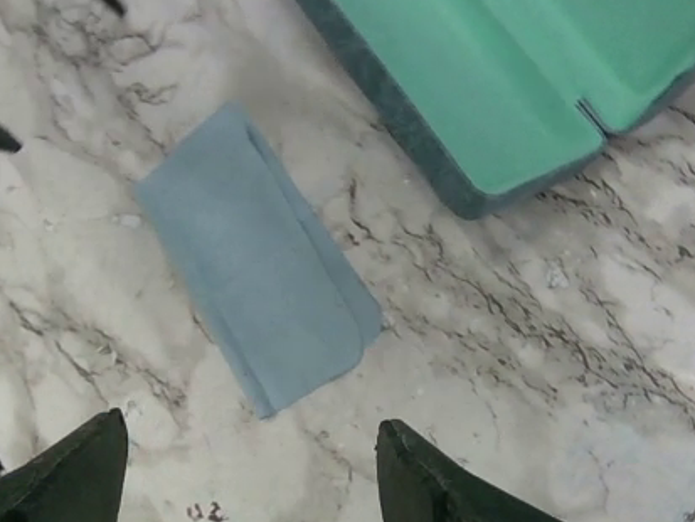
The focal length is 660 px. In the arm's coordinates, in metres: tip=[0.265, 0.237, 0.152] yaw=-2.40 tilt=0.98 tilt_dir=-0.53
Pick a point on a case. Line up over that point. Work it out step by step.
Case: pixel (502, 54)
Spot straight below the gripper: (399, 405)
Error right in the image ≈ 0.047 m
Error up in the image ≈ 0.139 m
Image right, in the arm's axes = (cos(yaw), sin(yaw)) = (cos(-2.40), sin(-2.40)) = (-0.737, -0.675)
Image up, in the arm's axes = (-sin(yaw), cos(yaw)) = (0.675, -0.737)
Move = error right · image right + error up · image up = 0.047 · (-0.737, -0.675) + 0.139 · (0.675, -0.737) = (0.059, -0.134) m
Target = tip + move = (0.265, 0.237) + (0.059, -0.134) = (0.324, 0.103) m
Distance to move = √(0.059² + (-0.134)²) = 0.146 m
Lined up already (within 0.02 m)? 0.146 ≥ 0.02, so no
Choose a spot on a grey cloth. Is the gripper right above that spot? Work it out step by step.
Grey cloth: pixel (286, 307)
Spot straight below the gripper: (399, 405)
Error right in the image ≈ -0.049 m
Error up in the image ≈ 0.044 m
Image right, in the arm's axes = (cos(yaw), sin(yaw)) = (cos(-2.40), sin(-2.40)) = (-0.737, -0.675)
Image up, in the arm's axes = (-sin(yaw), cos(yaw)) = (0.675, -0.737)
Move = error right · image right + error up · image up = -0.049 · (-0.737, -0.675) + 0.044 · (0.675, -0.737) = (0.066, 0.001) m
Target = tip + move = (0.265, 0.237) + (0.066, 0.001) = (0.331, 0.238) m
Distance to move = √(0.066² + 0.001²) = 0.066 m
Lined up (within 0.02 m)? 0.066 ≥ 0.02, so no
